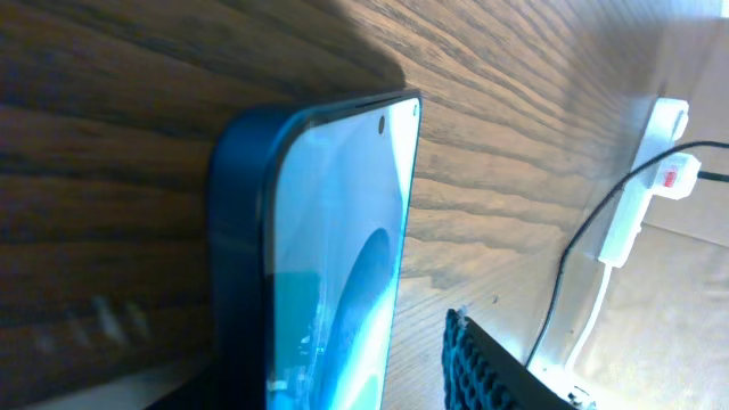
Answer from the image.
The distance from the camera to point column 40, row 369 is 5.9 cm.
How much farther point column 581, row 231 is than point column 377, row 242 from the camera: 23.5 cm.
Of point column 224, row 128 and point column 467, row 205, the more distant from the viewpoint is point column 467, row 205.
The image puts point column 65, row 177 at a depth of 5.4 cm.
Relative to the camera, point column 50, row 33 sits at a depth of 4.8 cm.
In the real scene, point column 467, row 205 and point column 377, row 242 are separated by 6.4 cm, point to point.
